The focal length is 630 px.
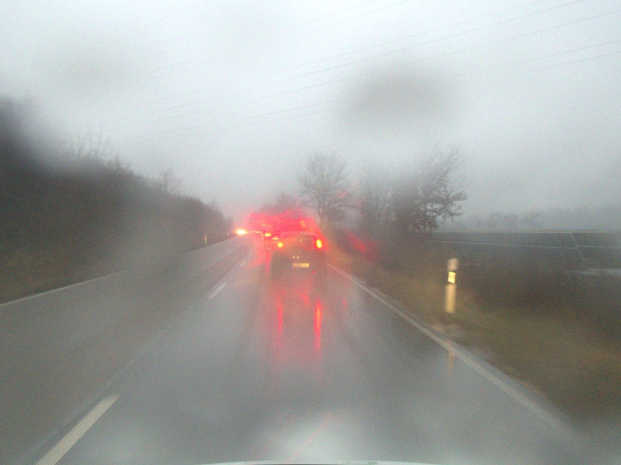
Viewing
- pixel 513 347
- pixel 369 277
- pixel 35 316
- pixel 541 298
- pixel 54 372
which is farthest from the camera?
pixel 369 277

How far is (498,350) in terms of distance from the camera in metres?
8.42

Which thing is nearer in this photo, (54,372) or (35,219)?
(54,372)

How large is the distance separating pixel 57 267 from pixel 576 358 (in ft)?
69.8

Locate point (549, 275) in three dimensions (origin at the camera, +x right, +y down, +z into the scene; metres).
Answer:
(6.05, 1.04, 16.01)

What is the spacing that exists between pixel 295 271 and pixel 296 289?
0.51 m

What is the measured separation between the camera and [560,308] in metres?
15.6

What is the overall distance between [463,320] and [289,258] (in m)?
7.71

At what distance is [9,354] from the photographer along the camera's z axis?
7572 millimetres

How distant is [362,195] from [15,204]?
28.2m

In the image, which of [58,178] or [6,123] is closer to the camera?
[6,123]

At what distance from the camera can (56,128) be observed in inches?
1098

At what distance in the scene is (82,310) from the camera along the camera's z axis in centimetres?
1141

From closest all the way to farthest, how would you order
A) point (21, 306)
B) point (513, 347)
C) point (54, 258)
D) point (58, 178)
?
1. point (513, 347)
2. point (21, 306)
3. point (54, 258)
4. point (58, 178)

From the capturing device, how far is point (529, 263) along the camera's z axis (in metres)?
16.3

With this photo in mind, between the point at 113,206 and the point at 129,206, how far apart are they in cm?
488

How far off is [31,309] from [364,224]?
37.3 metres

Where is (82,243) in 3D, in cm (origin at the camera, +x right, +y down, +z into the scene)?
(-1174, 53, 3205)

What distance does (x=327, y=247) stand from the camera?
1780 cm

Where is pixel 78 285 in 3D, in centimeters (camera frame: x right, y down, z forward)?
(-626, 136, 1675)

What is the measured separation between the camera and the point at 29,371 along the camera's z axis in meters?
6.76

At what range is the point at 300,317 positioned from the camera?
17.7 m
